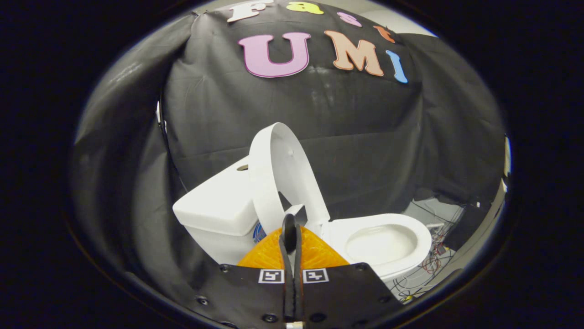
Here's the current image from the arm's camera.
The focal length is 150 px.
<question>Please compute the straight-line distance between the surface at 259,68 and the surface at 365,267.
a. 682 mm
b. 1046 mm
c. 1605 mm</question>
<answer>a. 682 mm</answer>
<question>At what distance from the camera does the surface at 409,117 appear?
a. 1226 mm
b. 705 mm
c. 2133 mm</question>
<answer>b. 705 mm</answer>
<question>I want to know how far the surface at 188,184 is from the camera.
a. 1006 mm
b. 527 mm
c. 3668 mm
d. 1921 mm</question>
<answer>b. 527 mm</answer>
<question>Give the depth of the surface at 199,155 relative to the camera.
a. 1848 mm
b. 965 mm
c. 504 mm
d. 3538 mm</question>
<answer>c. 504 mm</answer>
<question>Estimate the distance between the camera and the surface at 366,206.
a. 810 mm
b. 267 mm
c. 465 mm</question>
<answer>a. 810 mm</answer>
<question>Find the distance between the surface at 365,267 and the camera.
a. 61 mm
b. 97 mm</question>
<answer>a. 61 mm</answer>
